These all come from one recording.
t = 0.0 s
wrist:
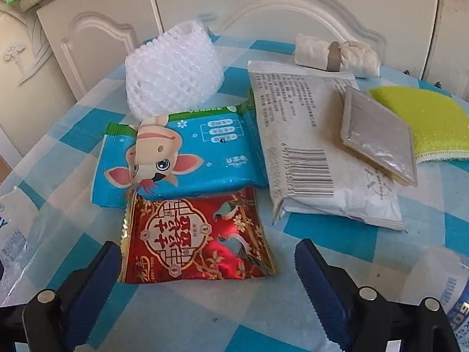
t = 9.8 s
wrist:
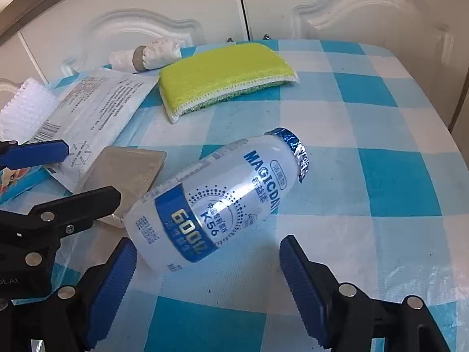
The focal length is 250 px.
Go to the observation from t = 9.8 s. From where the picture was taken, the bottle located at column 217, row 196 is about 10 cm away.
